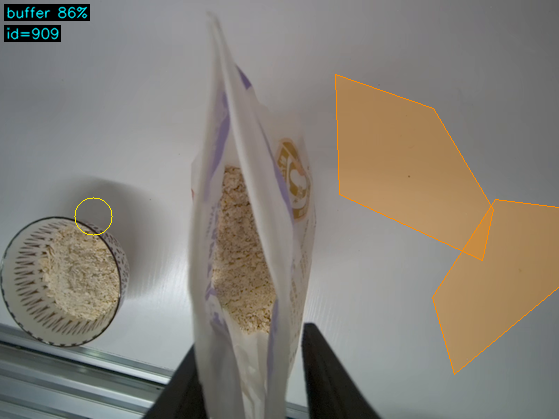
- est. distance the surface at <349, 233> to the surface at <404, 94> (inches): 6
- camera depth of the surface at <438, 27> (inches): 10
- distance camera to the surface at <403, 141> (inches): 11
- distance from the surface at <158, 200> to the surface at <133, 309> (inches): 5
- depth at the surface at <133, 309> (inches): 10
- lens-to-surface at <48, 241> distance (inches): 9
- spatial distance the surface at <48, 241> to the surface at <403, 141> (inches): 15
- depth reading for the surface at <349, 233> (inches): 11
